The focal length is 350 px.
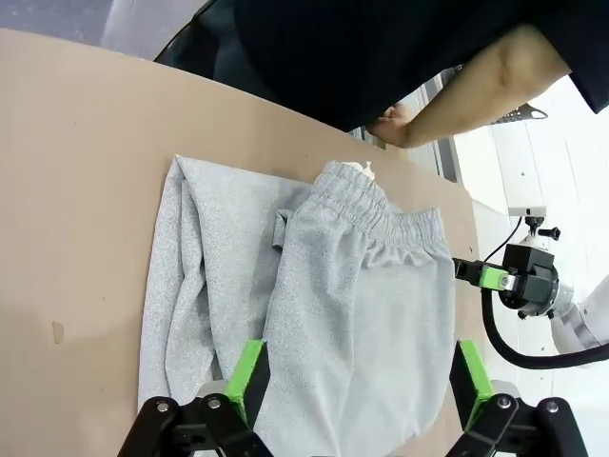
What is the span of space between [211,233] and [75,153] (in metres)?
0.106

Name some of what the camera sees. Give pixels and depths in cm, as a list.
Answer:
- pants [324, 295]: 25.0 cm

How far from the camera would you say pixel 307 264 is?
25.5cm

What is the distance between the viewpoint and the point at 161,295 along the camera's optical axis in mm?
207

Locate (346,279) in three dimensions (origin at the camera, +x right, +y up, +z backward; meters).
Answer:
(0.033, -0.036, -0.258)

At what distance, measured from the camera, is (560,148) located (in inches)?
52.79

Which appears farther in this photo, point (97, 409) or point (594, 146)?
point (594, 146)

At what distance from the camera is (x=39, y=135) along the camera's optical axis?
0.158 metres

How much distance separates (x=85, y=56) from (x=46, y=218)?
114 mm

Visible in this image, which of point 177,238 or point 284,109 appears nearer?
point 177,238

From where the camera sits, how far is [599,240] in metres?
1.217

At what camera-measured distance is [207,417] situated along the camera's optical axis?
0.085m

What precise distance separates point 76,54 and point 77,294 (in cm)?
15.9

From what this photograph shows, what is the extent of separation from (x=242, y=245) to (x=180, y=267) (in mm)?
53

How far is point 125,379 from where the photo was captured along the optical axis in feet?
0.587

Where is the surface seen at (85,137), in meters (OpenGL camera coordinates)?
(-0.138, 0.060, -0.180)

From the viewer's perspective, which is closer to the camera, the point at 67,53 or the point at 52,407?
the point at 52,407

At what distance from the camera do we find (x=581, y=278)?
4.189ft
